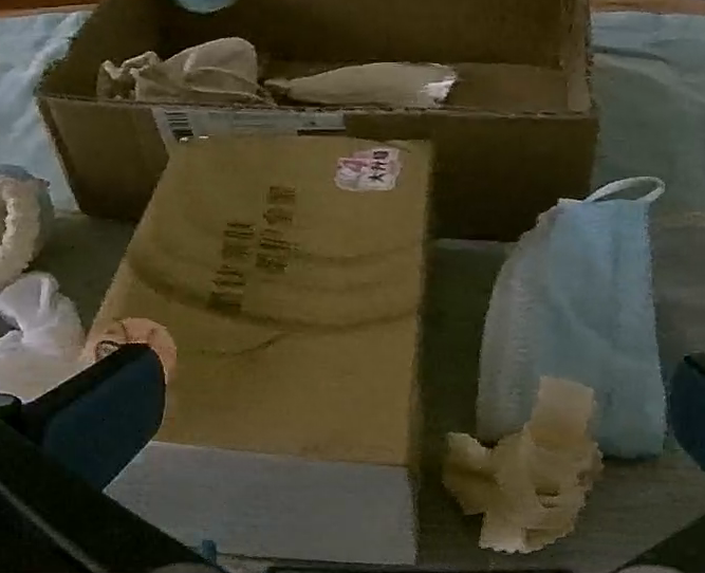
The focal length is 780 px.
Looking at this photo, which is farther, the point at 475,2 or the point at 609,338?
the point at 475,2

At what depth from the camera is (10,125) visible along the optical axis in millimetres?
412

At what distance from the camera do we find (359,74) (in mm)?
377

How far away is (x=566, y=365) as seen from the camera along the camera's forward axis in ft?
0.756

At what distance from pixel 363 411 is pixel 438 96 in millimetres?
206

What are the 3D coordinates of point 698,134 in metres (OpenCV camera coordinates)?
(0.160, -0.067, 0.335)

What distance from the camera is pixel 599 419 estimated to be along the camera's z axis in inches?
8.91

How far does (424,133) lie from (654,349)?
0.353 feet

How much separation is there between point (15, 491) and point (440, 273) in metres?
0.236

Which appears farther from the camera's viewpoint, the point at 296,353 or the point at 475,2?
the point at 475,2

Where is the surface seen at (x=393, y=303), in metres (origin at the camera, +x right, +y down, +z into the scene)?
(0.011, 0.005, 0.214)

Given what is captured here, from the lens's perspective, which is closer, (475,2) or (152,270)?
(152,270)

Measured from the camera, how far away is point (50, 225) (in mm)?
319

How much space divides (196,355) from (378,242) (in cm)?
6.3

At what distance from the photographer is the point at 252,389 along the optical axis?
19.7cm

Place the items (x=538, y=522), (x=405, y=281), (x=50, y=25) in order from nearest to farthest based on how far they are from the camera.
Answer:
1. (x=538, y=522)
2. (x=405, y=281)
3. (x=50, y=25)

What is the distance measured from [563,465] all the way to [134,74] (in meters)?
0.219

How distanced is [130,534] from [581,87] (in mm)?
261

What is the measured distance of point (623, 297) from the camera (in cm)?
23.4

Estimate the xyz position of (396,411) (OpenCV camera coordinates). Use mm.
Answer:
(10, 31, 190)

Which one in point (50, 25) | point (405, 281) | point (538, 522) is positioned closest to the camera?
point (538, 522)

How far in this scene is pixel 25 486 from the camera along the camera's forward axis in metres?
0.075

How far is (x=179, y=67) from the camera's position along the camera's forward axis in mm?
319
